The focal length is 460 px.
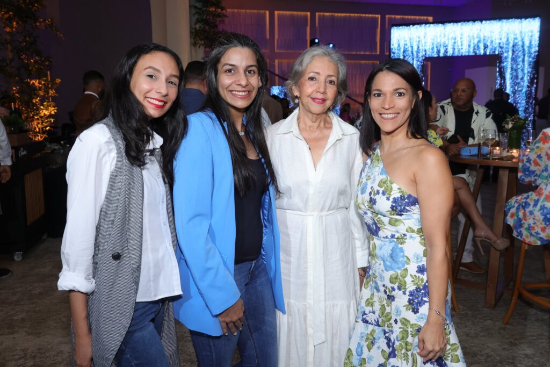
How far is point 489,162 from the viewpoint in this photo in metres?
3.53

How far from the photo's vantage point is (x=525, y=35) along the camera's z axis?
11.2 metres

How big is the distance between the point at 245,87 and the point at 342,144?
57 cm

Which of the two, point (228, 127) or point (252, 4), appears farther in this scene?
point (252, 4)

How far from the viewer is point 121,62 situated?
1.56 metres

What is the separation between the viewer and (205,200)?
1616mm

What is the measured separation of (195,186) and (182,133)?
0.68 ft

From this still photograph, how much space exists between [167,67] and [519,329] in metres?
3.14

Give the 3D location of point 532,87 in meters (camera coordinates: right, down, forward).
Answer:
(6.23, -2.33, 11.23)

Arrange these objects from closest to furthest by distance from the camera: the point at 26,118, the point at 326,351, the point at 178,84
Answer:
the point at 178,84 < the point at 326,351 < the point at 26,118

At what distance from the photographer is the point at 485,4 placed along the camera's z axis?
48.3 feet

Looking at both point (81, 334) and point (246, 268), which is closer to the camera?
point (81, 334)

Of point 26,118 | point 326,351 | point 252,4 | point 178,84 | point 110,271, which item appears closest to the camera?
point 110,271

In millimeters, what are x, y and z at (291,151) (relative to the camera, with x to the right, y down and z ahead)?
(78, -148, 2131)

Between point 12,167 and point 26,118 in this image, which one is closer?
point 12,167

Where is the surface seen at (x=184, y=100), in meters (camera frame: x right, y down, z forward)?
(-0.81, -0.74, 4.16)

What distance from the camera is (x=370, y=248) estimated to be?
6.54 ft

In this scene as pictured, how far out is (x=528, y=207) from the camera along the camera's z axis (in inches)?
122

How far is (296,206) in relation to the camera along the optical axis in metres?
2.10

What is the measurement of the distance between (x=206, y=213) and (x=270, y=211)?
39cm

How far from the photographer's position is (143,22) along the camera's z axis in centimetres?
1098

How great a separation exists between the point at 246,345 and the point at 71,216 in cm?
92

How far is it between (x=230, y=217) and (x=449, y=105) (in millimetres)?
3656
